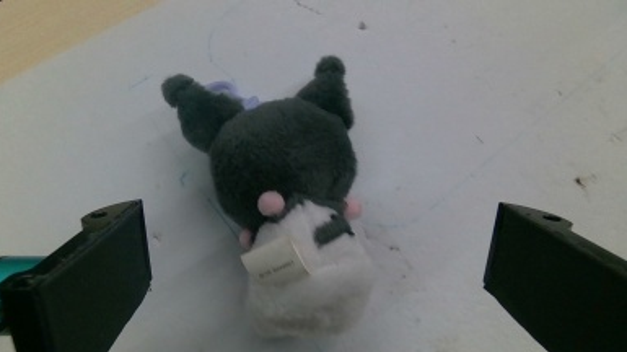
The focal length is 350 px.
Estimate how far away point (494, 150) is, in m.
0.20
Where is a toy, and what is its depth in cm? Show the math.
Pixel: (277, 149)
Endpoints: (258, 106), (286, 334)
Apparent size = sqrt((286 - 258)**2 + (334 - 106)**2) = 230 px
Actual size ~ 9.3 cm
Distance = focal length * actual size / apparent size = 350 * 9.3 / 230 = 14.2 cm
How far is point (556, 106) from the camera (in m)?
0.21
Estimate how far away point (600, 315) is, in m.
0.07
